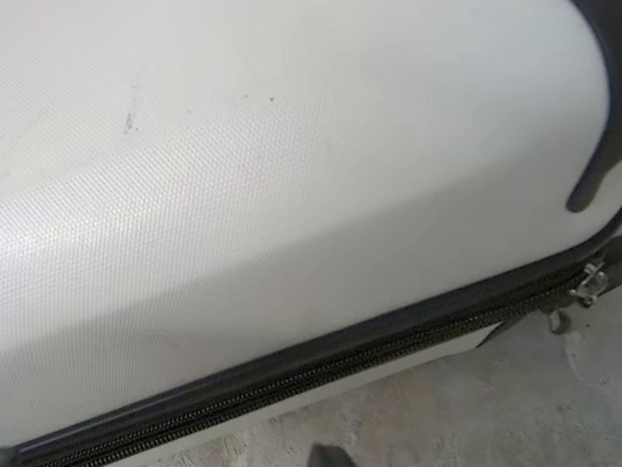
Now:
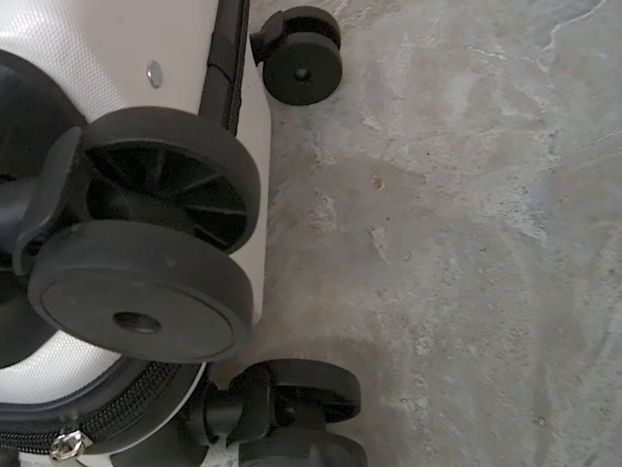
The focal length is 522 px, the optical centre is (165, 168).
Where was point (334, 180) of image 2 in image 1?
hidden
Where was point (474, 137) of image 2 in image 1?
out of view
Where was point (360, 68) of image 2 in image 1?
hidden
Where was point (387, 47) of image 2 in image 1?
out of view
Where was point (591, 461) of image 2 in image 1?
out of view
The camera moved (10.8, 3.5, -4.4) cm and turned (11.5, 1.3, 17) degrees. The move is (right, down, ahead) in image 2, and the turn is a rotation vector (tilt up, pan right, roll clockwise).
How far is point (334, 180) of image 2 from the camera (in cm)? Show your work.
In image 1: hidden, so can't triangulate
Depth ≈ 34.6 cm
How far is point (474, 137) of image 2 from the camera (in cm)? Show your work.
In image 1: out of view, so can't triangulate
Depth ≈ 32.5 cm
